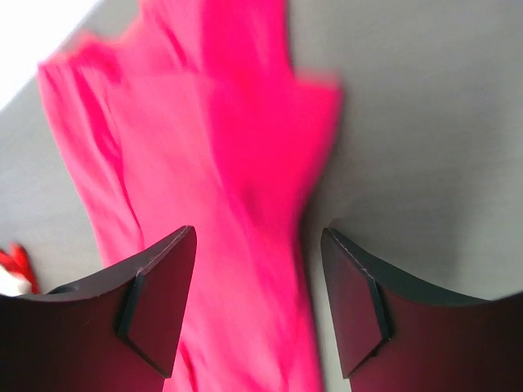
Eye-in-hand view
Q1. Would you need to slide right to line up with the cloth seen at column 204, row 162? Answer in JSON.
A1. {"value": false}

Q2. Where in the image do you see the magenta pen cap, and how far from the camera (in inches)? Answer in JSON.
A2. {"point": null, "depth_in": null}

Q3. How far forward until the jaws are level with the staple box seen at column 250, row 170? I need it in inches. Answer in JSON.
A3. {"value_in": null}

